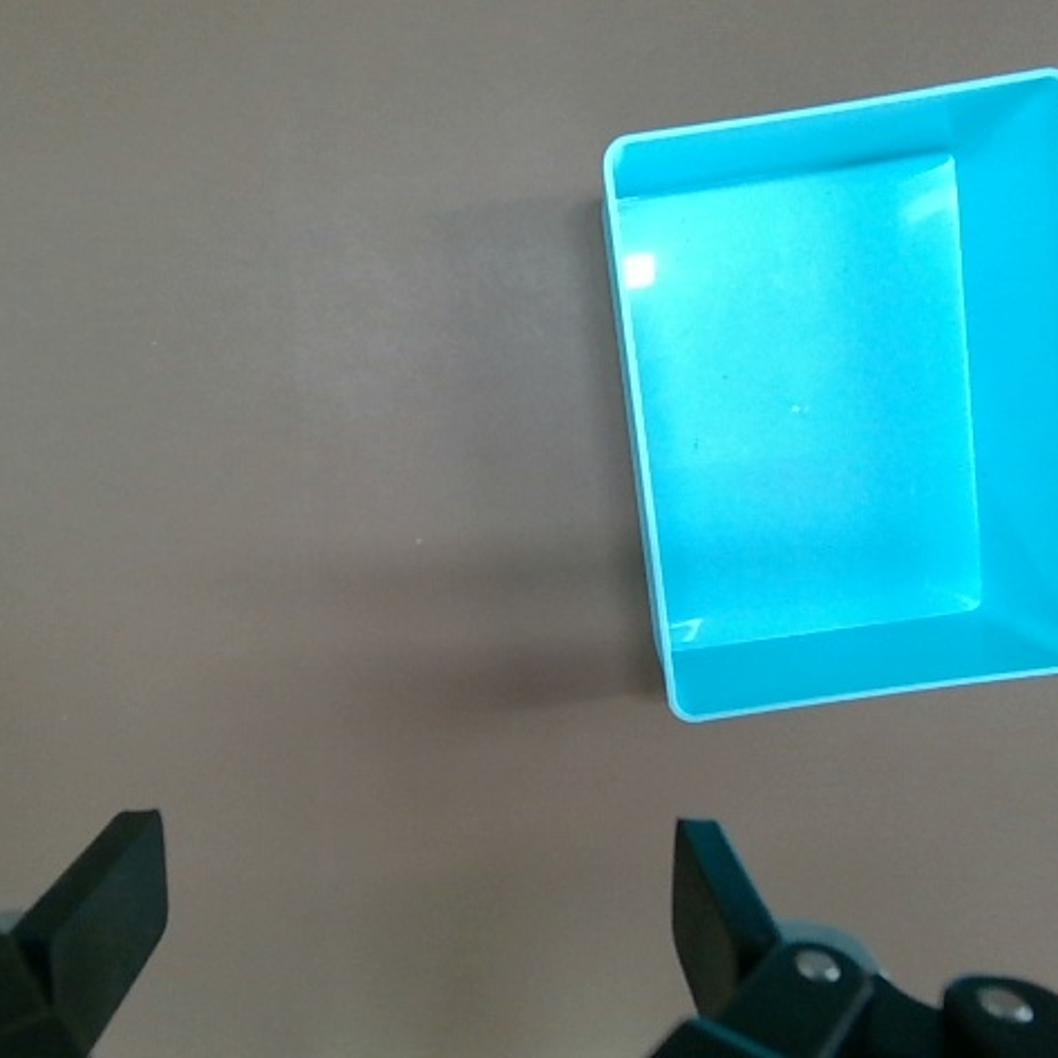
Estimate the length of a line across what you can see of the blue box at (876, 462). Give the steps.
Physical span ≈ 32.3 cm
Edge pixels: (833, 107), (904, 689)
Apparent span = √((904 - 833)² + (689 - 107)²) = 586 px
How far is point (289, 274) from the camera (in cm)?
55.9
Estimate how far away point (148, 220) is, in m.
0.556
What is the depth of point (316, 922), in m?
0.625
